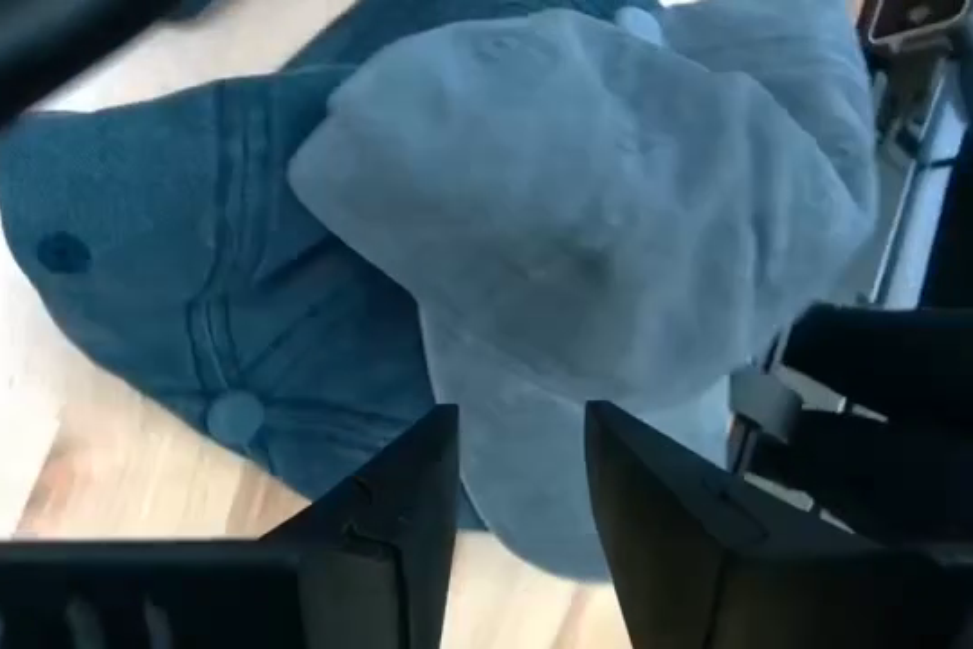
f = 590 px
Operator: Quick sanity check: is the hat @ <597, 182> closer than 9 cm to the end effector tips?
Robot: yes
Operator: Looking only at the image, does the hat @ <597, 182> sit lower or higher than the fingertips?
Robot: higher
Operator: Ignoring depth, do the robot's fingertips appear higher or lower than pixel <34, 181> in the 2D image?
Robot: lower
